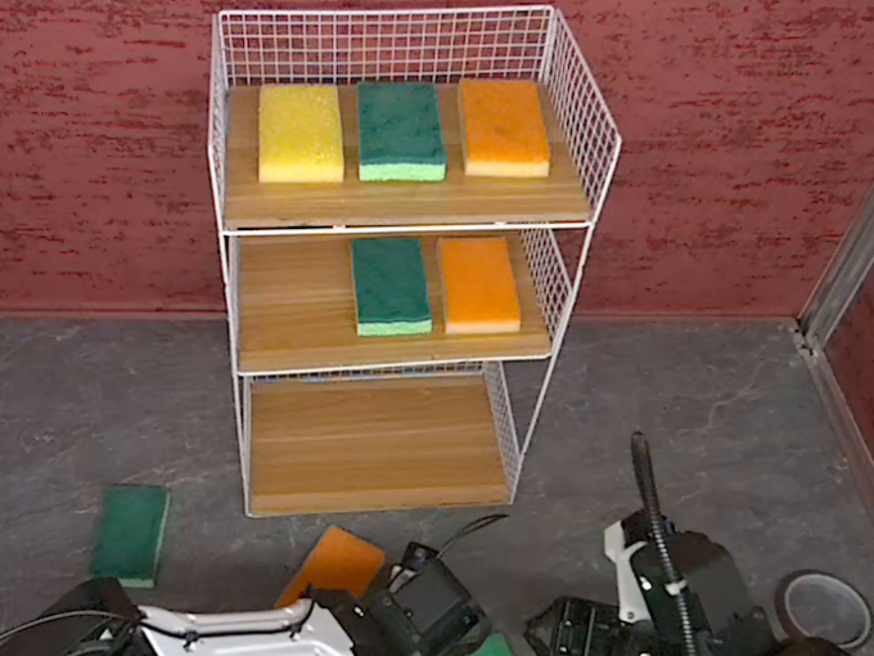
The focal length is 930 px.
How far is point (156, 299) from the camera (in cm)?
125.3
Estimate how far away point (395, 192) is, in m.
0.757
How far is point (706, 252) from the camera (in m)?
1.180
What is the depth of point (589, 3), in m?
0.922
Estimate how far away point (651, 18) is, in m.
0.937
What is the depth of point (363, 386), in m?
1.157
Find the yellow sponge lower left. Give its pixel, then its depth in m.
(300, 124), 0.779 m
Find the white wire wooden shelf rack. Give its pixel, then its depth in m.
(411, 198), 0.751 m
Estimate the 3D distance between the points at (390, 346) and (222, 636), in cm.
38.9
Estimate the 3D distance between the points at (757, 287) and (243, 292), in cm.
71.7
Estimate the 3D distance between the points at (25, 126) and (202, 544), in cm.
51.0
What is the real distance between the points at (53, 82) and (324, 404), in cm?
47.4
